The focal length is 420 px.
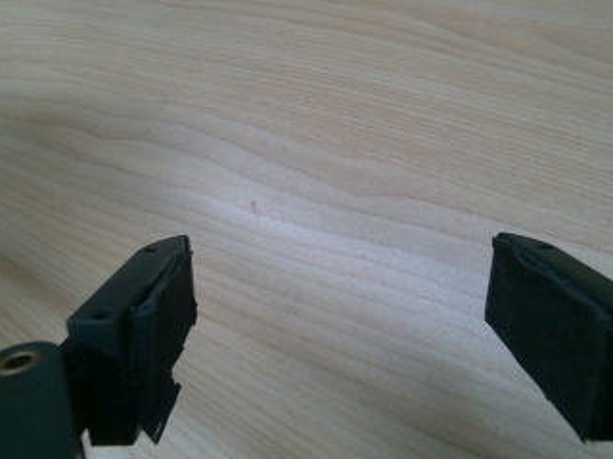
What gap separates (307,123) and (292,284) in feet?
0.257

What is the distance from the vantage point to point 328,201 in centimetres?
16.6

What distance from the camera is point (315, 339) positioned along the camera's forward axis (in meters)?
0.139

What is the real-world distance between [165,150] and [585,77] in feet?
0.616

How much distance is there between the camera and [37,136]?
215 mm

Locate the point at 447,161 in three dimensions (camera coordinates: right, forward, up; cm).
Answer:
(5.6, 16.7, 2.7)

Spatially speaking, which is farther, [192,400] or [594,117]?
[594,117]

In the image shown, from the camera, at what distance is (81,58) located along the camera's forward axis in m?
0.246

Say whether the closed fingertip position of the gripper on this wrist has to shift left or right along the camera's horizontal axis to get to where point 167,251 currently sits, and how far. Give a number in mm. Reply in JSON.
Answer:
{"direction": "left", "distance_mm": 38}

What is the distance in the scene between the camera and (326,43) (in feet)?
0.710

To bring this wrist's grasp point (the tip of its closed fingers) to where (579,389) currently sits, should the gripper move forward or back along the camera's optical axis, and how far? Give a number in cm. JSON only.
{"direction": "back", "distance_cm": 4.5}

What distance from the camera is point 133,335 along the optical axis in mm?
67

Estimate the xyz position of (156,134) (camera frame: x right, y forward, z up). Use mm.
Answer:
(-73, 201, 46)

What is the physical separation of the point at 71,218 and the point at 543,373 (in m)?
0.183

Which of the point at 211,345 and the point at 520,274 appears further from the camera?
the point at 211,345

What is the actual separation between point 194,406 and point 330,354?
0.047 metres

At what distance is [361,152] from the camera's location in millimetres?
176

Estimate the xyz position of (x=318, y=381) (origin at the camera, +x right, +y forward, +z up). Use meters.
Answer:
(0.004, 0.132, -0.048)

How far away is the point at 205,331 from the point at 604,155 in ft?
0.529

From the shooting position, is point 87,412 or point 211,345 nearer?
point 87,412

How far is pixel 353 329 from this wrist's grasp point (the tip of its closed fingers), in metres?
0.039

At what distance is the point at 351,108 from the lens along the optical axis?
19.0 centimetres

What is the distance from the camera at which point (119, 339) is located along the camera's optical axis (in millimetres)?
64

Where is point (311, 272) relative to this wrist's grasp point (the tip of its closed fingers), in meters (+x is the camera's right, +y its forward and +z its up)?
(-0.006, 0.039, -0.009)

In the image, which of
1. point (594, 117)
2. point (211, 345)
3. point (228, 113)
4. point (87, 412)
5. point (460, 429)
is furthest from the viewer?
point (228, 113)

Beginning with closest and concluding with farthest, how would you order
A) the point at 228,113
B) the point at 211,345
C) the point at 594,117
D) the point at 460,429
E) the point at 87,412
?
the point at 87,412 < the point at 460,429 < the point at 211,345 < the point at 594,117 < the point at 228,113

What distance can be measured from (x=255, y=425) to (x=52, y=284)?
0.101 m
